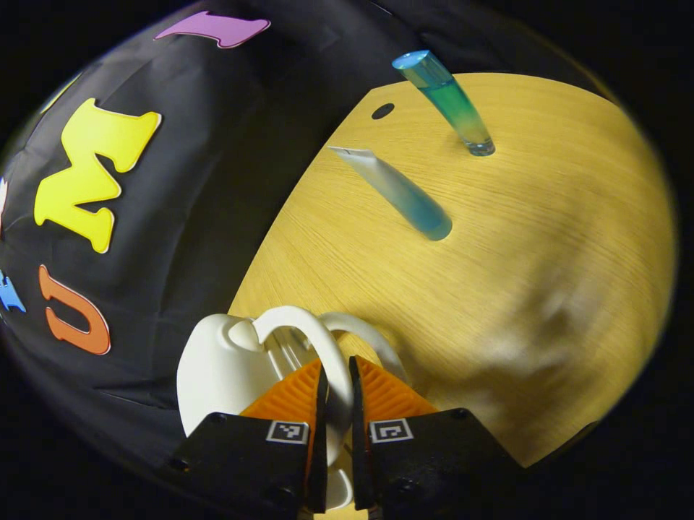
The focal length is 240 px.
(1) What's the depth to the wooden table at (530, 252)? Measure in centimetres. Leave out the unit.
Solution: 13.1
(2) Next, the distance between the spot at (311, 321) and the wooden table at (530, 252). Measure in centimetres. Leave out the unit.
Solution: 16.5
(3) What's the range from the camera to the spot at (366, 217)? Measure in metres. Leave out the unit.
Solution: 0.276
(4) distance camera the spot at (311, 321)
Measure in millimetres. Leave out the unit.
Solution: 129
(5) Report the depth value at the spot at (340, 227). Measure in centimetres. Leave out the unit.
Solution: 30.5
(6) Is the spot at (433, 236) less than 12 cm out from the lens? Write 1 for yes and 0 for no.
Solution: 0
